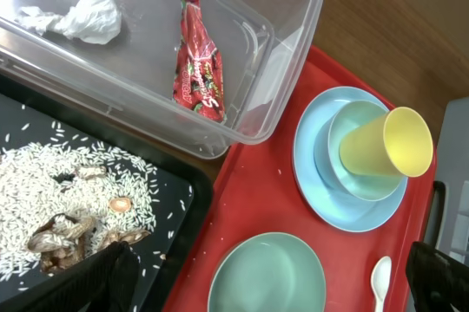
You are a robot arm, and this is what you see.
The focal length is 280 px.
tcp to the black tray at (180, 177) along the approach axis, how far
17.6 centimetres
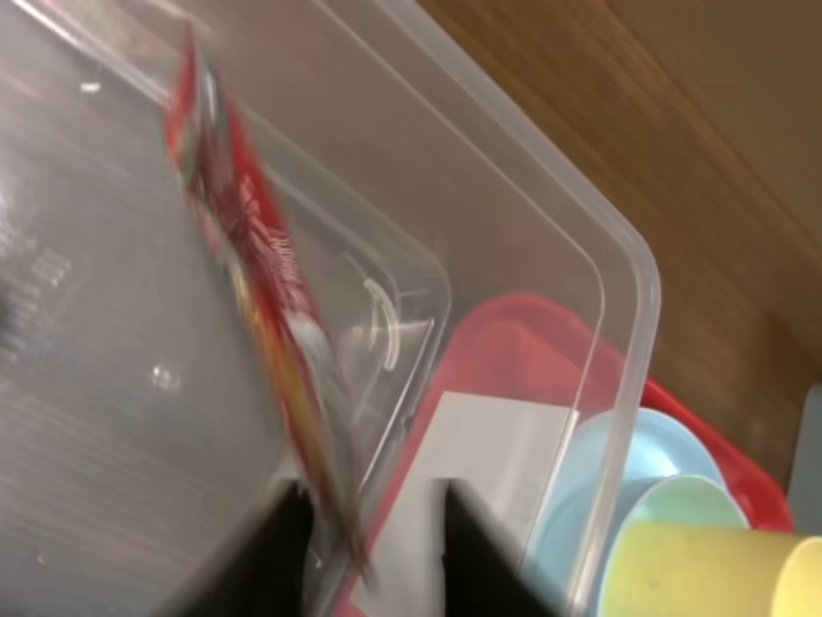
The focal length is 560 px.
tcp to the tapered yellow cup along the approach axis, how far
8.3 centimetres
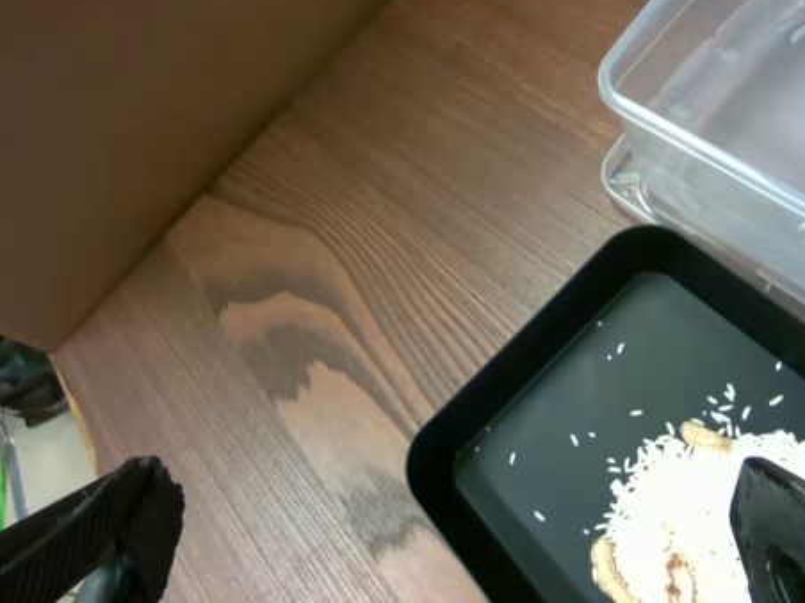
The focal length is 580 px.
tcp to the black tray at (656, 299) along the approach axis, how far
21.2 centimetres
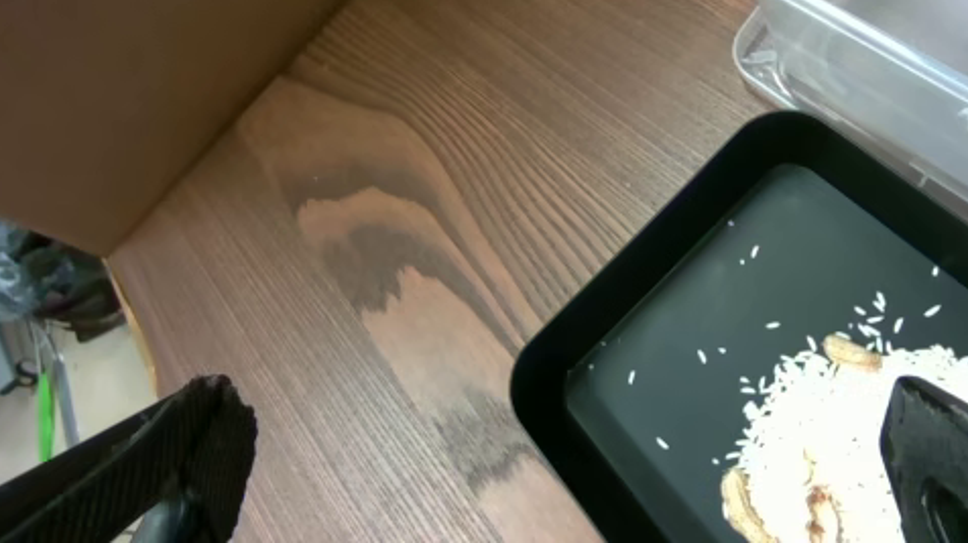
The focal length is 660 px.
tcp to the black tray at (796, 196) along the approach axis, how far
21.2 centimetres
